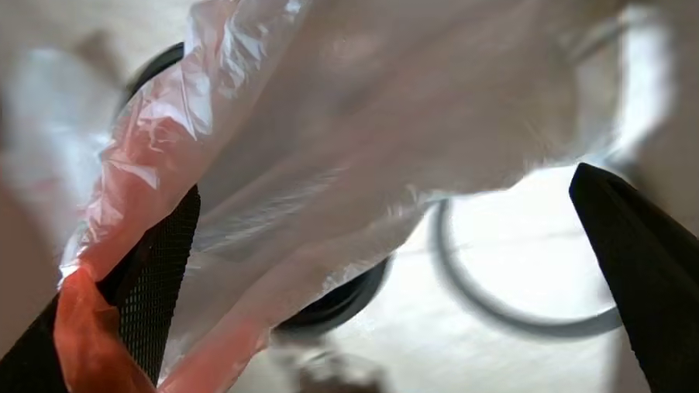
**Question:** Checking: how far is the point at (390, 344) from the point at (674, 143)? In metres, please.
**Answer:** 0.498

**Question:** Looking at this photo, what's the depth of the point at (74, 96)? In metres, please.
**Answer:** 0.739

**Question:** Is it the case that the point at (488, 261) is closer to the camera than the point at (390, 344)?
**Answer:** Yes.

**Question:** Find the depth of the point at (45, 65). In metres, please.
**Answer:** 0.756

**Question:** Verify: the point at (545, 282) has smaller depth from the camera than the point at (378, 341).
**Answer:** Yes.

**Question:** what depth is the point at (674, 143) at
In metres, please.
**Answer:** 0.492

